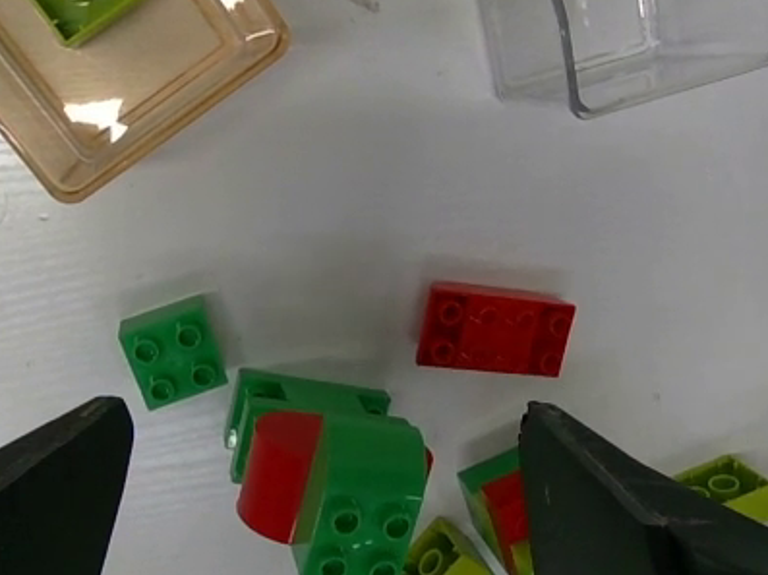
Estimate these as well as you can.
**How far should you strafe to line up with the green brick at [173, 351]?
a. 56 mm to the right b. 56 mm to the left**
b

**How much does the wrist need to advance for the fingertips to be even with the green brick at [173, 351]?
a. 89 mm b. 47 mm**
a

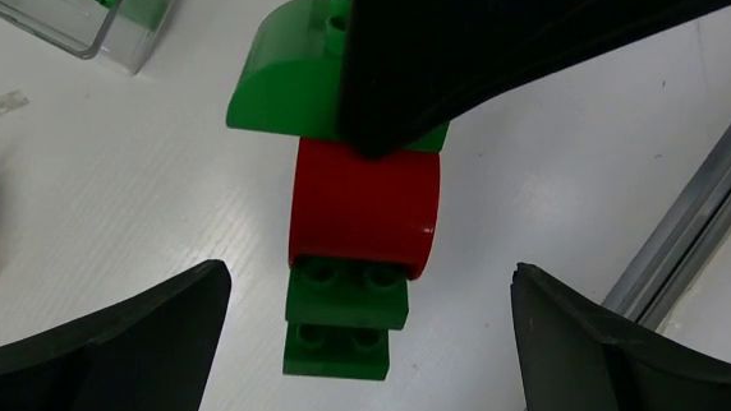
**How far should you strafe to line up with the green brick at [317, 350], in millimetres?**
12 mm to the left.

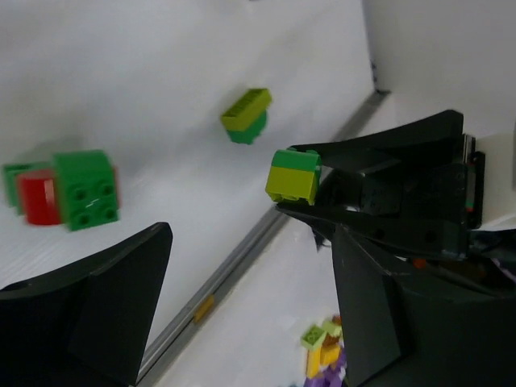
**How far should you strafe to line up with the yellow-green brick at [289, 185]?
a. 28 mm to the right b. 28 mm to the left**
a

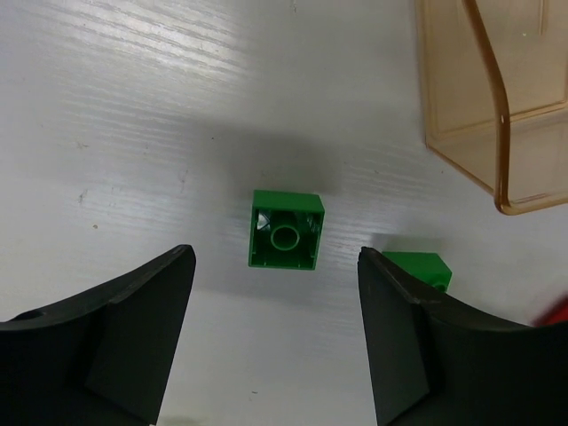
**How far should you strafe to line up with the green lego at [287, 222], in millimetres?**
7 mm to the right.

